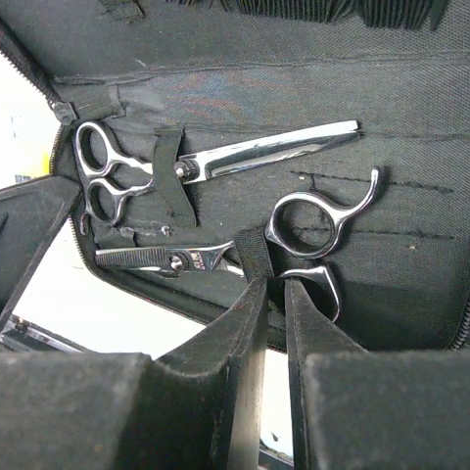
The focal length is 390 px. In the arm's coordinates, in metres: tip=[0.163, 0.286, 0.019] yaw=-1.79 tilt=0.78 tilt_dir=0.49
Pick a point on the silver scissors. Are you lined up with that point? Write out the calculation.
Silver scissors: pixel (205, 165)
Going straight down, the gripper lands at: (282, 284)
Gap right in the image ≈ -0.033 m
Gap up in the image ≈ 0.045 m
Image right, in the arm's axes = (cos(yaw), sin(yaw)) = (cos(-1.79), sin(-1.79)) = (-0.217, -0.976)
Image up, in the arm's axes = (-sin(yaw), cos(yaw)) = (0.976, -0.217)
Move = gap right · image right + gap up · image up = -0.033 · (-0.217, -0.976) + 0.045 · (0.976, -0.217) = (0.051, 0.022) m
New position = tip + move = (0.163, 0.286) + (0.051, 0.022) = (0.214, 0.308) m
Distance to move = √(0.051² + 0.022²) = 0.056 m
Lined up (within 0.02 m)? 0.056 ≥ 0.02, so no
